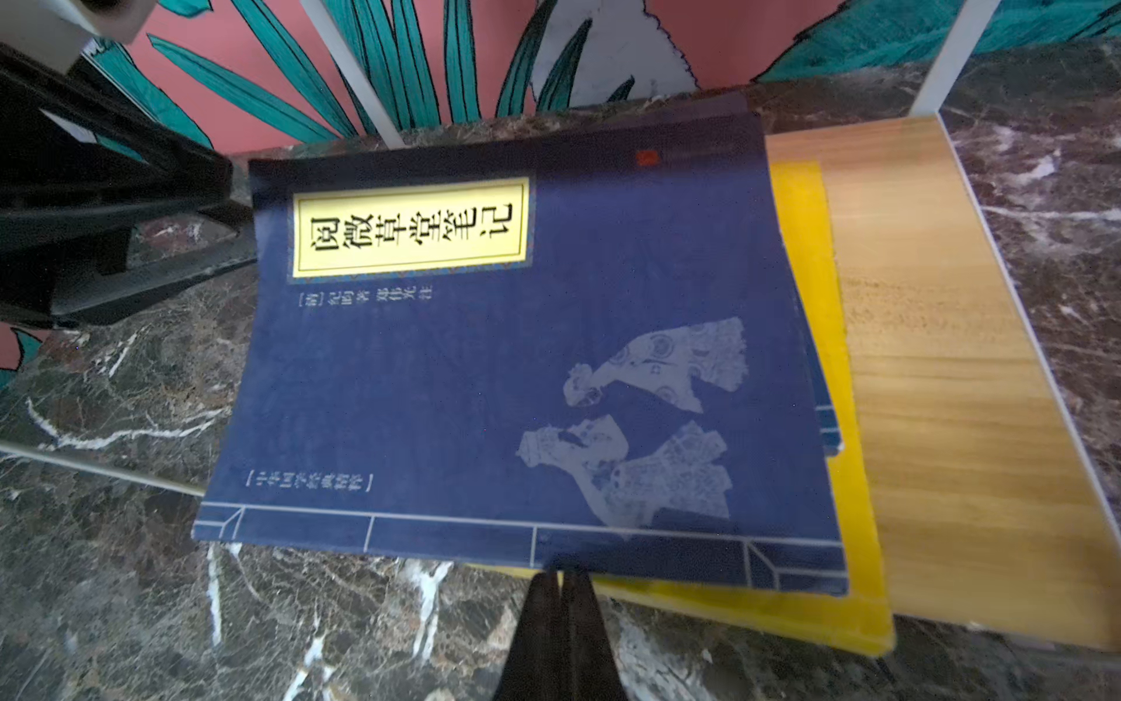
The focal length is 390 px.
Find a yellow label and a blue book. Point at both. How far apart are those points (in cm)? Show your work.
Yellow label: at (457, 225), depth ≈ 14.1 cm
Blue book: at (531, 378), depth ≈ 11.9 cm
Offset across the image ≈ 5.8 cm
Depth offset = 14.1 − 11.9 = 2.2 cm
Total distance = √(offset across the image² + depth offset²) = √(5.8² + 2.2²) = 6.2 cm
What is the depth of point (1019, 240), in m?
0.184
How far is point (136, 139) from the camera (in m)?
0.123
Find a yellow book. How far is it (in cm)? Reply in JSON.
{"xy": [803, 222], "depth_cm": 13.3}
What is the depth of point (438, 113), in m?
0.372
